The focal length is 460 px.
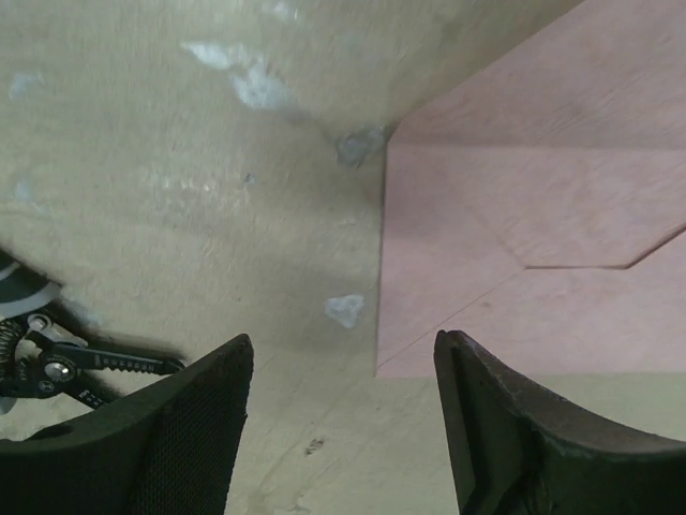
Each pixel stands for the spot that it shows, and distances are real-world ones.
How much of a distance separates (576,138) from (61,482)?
17.5 centimetres

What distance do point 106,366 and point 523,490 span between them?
18.1cm

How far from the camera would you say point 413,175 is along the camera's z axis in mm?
170

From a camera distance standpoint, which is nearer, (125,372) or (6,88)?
(6,88)

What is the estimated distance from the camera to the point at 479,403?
0.341 feet

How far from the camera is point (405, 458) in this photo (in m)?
0.247

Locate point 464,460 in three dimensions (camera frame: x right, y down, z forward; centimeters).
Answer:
(3.3, 5.5, 12.1)

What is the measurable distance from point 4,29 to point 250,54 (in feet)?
0.239

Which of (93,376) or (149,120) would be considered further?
(93,376)

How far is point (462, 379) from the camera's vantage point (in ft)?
0.401

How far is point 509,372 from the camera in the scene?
104 millimetres

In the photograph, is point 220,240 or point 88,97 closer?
point 88,97

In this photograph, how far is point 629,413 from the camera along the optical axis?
0.234 m

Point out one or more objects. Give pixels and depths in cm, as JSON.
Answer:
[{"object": "table", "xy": [130, 161], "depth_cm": 16.7}, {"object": "pink envelope", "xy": [580, 215], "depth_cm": 17.8}]

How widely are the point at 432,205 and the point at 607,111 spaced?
7.1 cm

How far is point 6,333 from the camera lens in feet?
0.632

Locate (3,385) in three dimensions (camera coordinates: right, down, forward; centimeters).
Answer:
(-14.3, 5.4, 20.4)

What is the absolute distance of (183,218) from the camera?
177 mm
